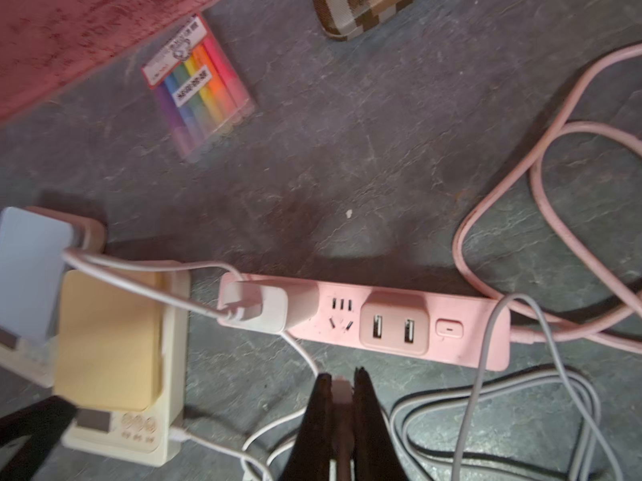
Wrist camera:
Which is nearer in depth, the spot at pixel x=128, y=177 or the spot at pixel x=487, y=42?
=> The spot at pixel x=487, y=42
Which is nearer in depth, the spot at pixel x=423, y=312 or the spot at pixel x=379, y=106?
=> The spot at pixel x=423, y=312
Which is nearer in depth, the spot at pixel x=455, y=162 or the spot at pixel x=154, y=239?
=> The spot at pixel x=455, y=162
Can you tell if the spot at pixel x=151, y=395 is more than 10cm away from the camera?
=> Yes
